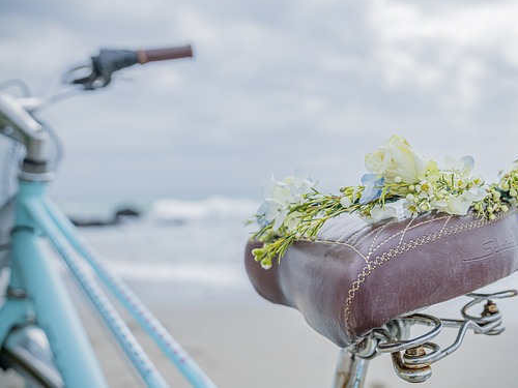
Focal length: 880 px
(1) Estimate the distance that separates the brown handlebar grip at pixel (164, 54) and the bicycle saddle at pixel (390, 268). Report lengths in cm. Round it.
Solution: 61 centimetres
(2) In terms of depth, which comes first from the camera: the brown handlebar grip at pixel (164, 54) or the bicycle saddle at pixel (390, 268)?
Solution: the bicycle saddle
